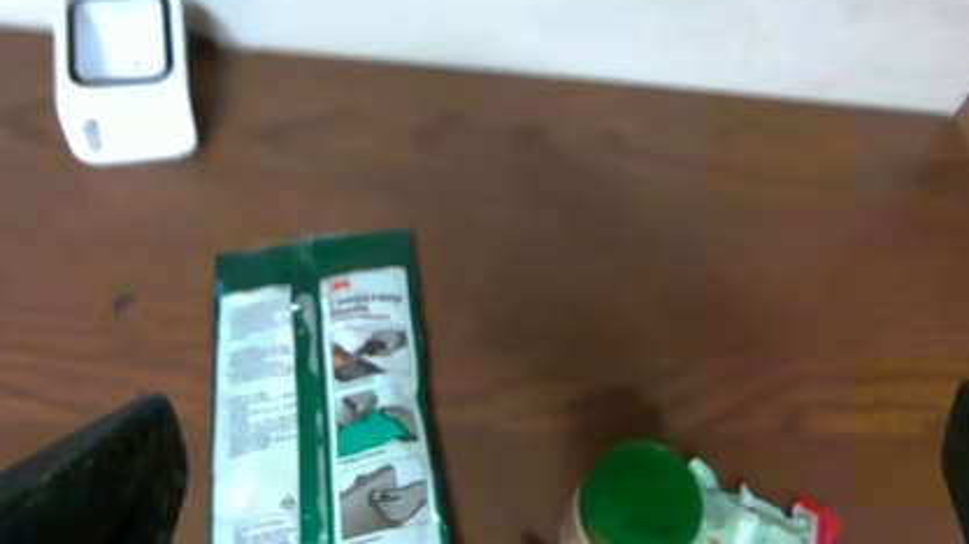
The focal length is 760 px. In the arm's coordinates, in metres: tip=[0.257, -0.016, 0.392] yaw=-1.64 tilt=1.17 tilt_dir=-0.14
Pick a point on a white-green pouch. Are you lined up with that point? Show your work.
White-green pouch: at (744, 542)
Where the gripper would land if it went straight down: below the picture
Offset right in the picture ≈ 0.177 m
Offset up in the picture ≈ 0.106 m
Picture right, in the arm's axes = (cos(yaw), sin(yaw)) = (cos(-1.64), sin(-1.64)) = (-0.069, -0.998)
Picture up, in the arm's axes = (-sin(yaw), cos(yaw)) = (0.998, -0.069)
Move = offset right * picture right + offset up * picture up = 0.177 * (-0.069, -0.998) + 0.106 * (0.998, -0.069) = (0.094, -0.184) m
New position = tip + move = (0.257, -0.016) + (0.094, -0.184) = (0.351, -0.200) m
Length of the move = sqrt(0.094^2 + (-0.184)^2) = 0.207 m
Lined up (within 0.02 m)? 0.207 >= 0.02, so no
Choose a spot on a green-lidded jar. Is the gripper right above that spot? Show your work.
Green-lidded jar: at (630, 512)
Where the gripper would land if it went straight down: below the picture
Offset right in the picture ≈ 0.092 m
Offset up in the picture ≈ 0.102 m
Picture right, in the arm's axes = (cos(yaw), sin(yaw)) = (cos(-1.64), sin(-1.64)) = (-0.069, -0.998)
Picture up, in the arm's axes = (-sin(yaw), cos(yaw)) = (0.998, -0.069)
Move = offset right * picture right + offset up * picture up = 0.092 * (-0.069, -0.998) + 0.102 * (0.998, -0.069) = (0.095, -0.099) m
New position = tip + move = (0.257, -0.016) + (0.095, -0.099) = (0.352, -0.115) m
Length of the move = sqrt(0.095^2 + (-0.099)^2) = 0.137 m
Lined up (within 0.02 m)? 0.137 >= 0.02, so no
